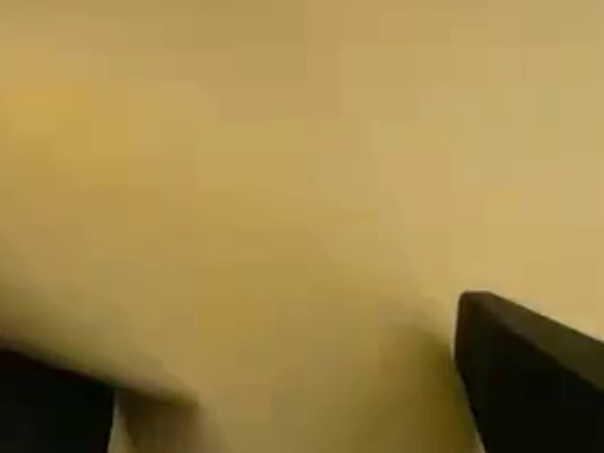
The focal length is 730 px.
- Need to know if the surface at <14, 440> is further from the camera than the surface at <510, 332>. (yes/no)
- no
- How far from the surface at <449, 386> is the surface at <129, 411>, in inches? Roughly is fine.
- 2 inches
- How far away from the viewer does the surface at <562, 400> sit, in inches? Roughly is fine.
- 3 inches
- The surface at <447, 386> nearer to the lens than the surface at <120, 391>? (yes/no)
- no
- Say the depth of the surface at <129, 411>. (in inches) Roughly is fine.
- 4 inches
